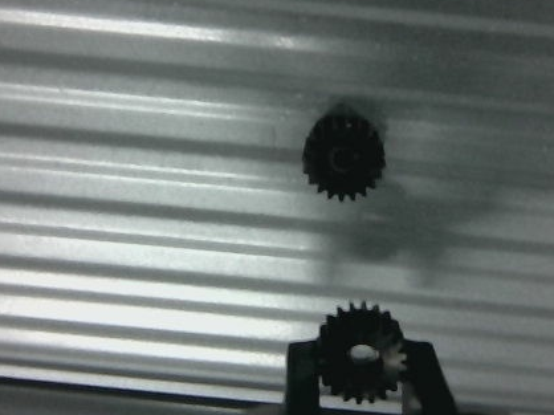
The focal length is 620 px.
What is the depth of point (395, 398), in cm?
19.4
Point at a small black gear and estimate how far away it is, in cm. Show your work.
Pixel: (359, 342)
Endpoints: (356, 306), (366, 398)
Size in the image = sqrt((366 - 356)^2 + (398 - 306)^2) = 93 px
Physical size: about 2.1 cm
Depth = focal length * physical size / size in the image = 620 * 2.1 / 93 = 14.0 cm
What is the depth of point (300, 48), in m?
0.161
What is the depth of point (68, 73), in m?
0.165
